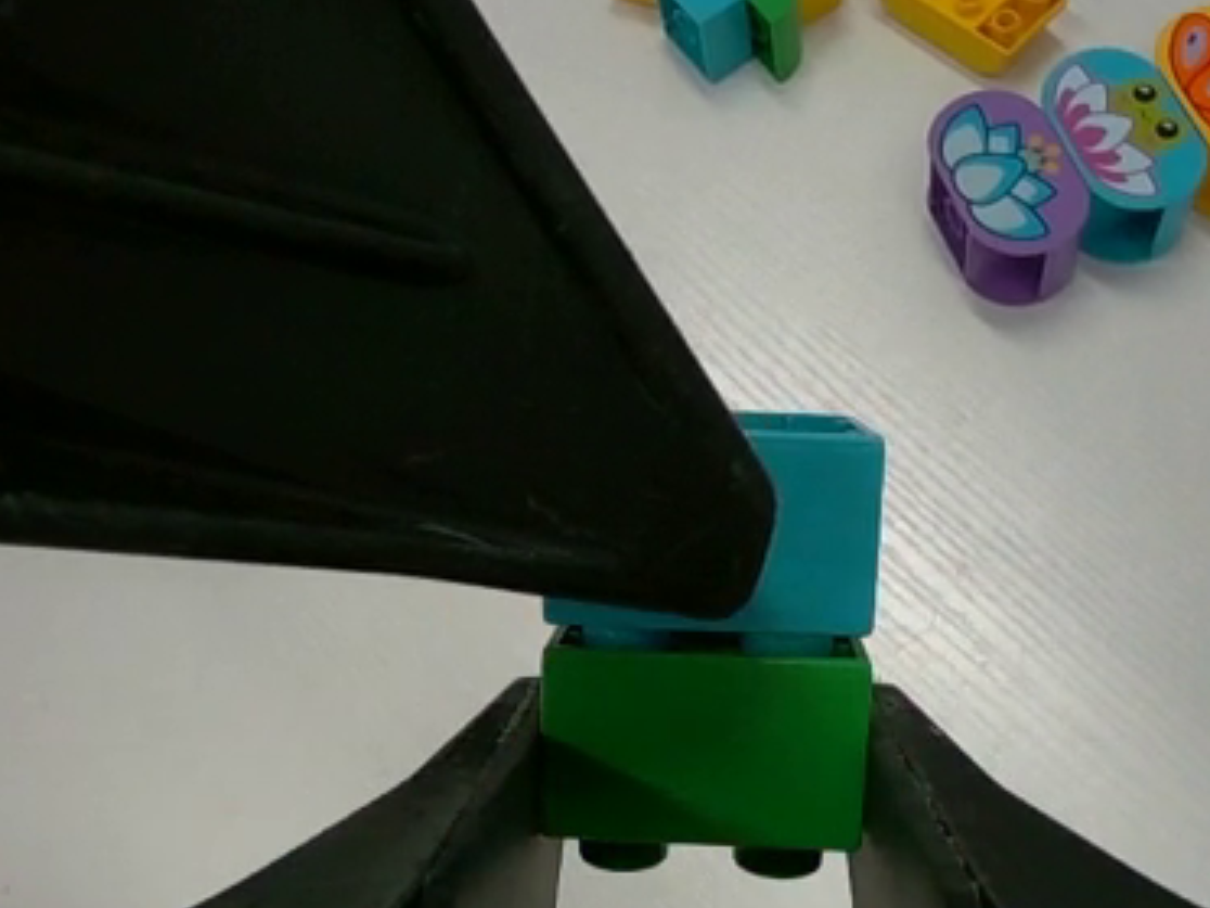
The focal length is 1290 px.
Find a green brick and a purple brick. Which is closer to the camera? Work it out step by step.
Green brick: pixel (671, 746), depth ~ 12.3 cm
Purple brick: pixel (1006, 183), depth ~ 39.1 cm
Comparison: 12.3 < 39.1
Answer: green brick
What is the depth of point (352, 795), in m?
0.38
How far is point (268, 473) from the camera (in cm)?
9.0
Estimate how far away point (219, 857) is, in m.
0.38
